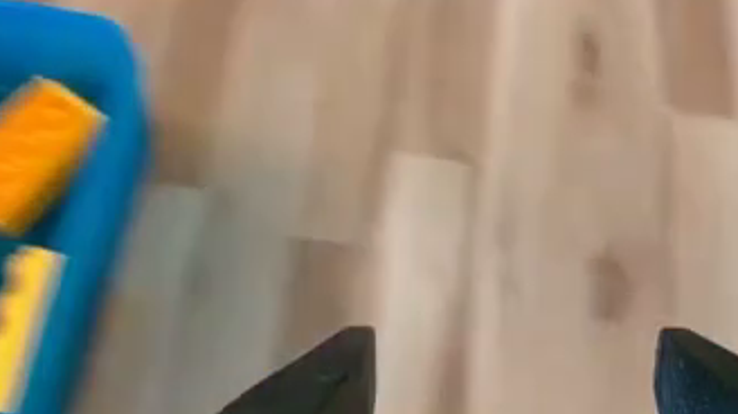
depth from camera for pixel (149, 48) 38.0 cm
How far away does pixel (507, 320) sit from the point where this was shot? 32.7 cm
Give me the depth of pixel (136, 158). 33.7 cm
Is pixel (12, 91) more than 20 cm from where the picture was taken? yes
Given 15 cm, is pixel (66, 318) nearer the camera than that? no
